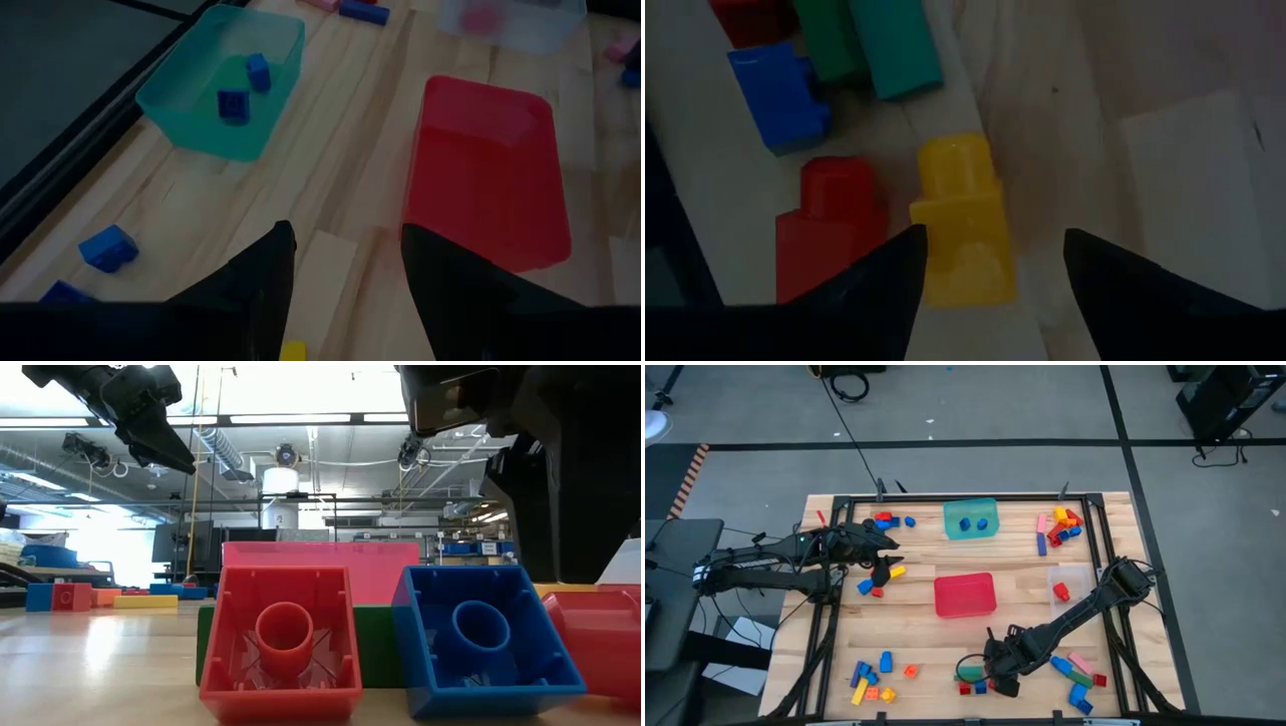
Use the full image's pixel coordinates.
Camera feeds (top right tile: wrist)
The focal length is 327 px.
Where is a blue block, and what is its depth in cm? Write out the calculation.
Location: (775, 95)
Edge pixels: (749, 108), (817, 80)
Apparent size = √((817 − 749)² + (108 − 80)²) = 74 px
Real size ≈ 2.3 cm
Depth = focal length × real size / apparent size = 327 × 2.3 / 74 = 10.2 cm
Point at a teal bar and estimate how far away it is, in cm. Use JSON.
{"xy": [900, 44], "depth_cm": 11.3}
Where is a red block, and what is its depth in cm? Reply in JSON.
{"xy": [830, 235], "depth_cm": 11.1}
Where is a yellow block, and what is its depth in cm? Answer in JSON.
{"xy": [960, 226], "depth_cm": 10.5}
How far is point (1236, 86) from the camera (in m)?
0.117
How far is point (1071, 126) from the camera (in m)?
0.126
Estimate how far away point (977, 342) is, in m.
0.147
